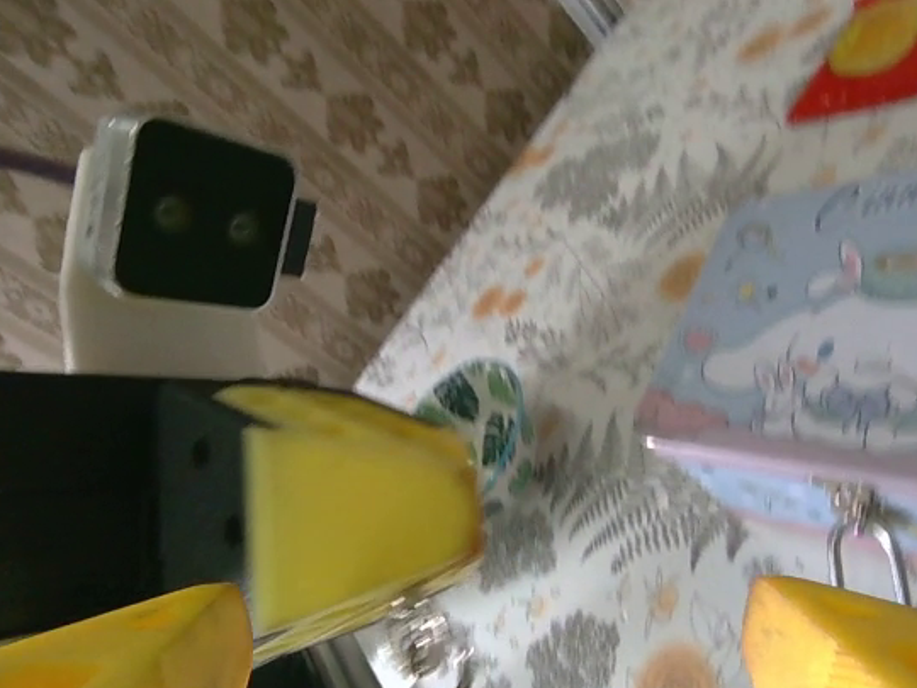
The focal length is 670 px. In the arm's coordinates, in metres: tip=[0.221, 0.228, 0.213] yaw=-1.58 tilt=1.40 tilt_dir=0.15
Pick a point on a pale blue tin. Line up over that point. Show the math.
Pale blue tin: at (856, 344)
Spot straight below the gripper: below the image
Error right in the image ≈ 0.059 m
Error up in the image ≈ 0.127 m
Image right, in the arm's axes = (cos(yaw), sin(yaw)) = (cos(-1.58), sin(-1.58)) = (-0.009, -1.000)
Image up, in the arm's axes = (-sin(yaw), cos(yaw)) = (1.000, -0.009)
Move = error right · image right + error up · image up = 0.059 · (-0.009, -1.000) + 0.127 · (1.000, -0.009) = (0.126, -0.060) m
Target = tip + move = (0.221, 0.228) + (0.126, -0.060) = (0.347, 0.168) m
Distance to move = √(0.126² + (-0.060)²) = 0.140 m
Lined up before the move (within 0.02 m)? 0.140 ≥ 0.02, so no
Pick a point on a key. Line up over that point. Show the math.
Key: at (410, 629)
Spot straight below the gripper: below the image
Error right in the image ≈ -0.247 m
Error up in the image ≈ 0.174 m
Image right, in the arm's axes = (cos(yaw), sin(yaw)) = (cos(-1.58), sin(-1.58)) = (-0.009, -1.000)
Image up, in the arm's axes = (-sin(yaw), cos(yaw)) = (1.000, -0.009)
Move = error right · image right + error up · image up = -0.247 · (-0.009, -1.000) + 0.174 · (1.000, -0.009) = (0.176, 0.245) m
Target = tip + move = (0.221, 0.228) + (0.176, 0.245) = (0.397, 0.473) m
Distance to move = √(0.176² + 0.245²) = 0.302 m
Lined up before the move (within 0.02 m)? 0.302 ≥ 0.02, so no
